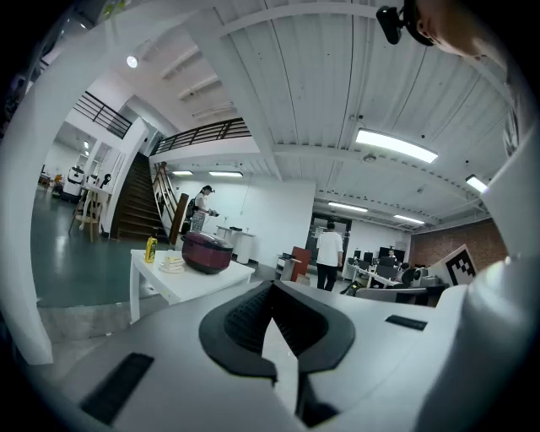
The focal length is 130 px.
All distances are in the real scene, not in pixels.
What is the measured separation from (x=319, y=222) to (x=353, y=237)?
1727mm

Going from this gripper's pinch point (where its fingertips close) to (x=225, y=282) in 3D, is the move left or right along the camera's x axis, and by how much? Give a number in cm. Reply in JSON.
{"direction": "left", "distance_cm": 28.4}

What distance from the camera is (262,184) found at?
144.59 inches

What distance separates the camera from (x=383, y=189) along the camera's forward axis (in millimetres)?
2594

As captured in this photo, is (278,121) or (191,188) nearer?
(278,121)

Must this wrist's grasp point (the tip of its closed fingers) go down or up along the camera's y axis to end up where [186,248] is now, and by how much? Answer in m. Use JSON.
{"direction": "down", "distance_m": 0.139}

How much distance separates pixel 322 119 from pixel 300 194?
78.54 inches

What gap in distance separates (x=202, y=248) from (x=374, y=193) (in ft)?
13.566

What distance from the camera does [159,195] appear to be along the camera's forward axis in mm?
3420

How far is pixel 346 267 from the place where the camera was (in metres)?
4.798

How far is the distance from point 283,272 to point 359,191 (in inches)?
119.45

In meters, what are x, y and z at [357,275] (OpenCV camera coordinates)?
(3.025, 1.975, 3.672)

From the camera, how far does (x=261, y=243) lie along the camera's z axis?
3.354 m

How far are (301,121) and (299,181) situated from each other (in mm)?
1837

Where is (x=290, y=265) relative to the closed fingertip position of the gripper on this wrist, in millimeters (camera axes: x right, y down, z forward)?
(468, 1005, 2633)

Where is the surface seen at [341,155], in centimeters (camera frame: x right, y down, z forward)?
(126.2, -110.2, 193.9)

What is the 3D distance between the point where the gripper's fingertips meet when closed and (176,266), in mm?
774

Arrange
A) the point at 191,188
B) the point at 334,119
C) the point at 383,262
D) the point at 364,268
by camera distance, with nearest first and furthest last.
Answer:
the point at 334,119 → the point at 383,262 → the point at 364,268 → the point at 191,188

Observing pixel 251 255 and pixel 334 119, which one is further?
pixel 251 255

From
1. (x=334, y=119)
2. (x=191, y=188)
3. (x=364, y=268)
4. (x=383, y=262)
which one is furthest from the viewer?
(x=191, y=188)

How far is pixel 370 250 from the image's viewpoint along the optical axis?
466.3cm

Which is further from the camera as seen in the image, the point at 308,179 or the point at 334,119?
the point at 308,179

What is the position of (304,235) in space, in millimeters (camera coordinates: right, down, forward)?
(870, 442, 3116)

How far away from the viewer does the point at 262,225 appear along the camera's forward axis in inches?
135.35

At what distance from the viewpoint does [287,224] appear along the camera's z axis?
327.6 centimetres

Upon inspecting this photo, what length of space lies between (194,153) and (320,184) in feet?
11.873

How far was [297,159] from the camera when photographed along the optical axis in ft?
8.622
